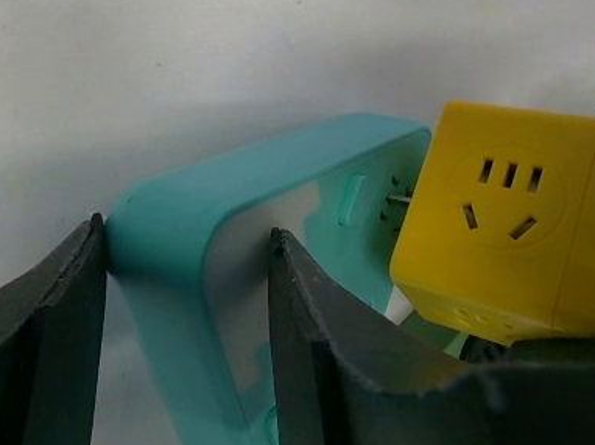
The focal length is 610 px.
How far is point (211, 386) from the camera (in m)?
0.160
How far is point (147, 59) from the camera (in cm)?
20.8
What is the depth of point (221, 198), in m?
0.145
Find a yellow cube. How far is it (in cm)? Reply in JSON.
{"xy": [533, 234], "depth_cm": 15.6}
